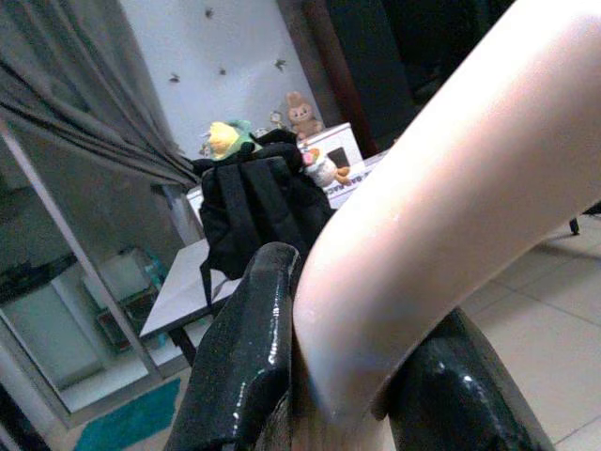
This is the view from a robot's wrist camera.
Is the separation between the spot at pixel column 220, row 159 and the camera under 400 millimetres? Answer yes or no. No.
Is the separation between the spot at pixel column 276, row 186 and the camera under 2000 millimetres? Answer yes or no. Yes.
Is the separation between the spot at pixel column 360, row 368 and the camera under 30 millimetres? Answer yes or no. No.
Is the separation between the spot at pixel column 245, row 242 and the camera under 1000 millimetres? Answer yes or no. Yes.
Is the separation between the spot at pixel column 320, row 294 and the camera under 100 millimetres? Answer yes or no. Yes.
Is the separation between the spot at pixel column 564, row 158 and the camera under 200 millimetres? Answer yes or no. Yes.
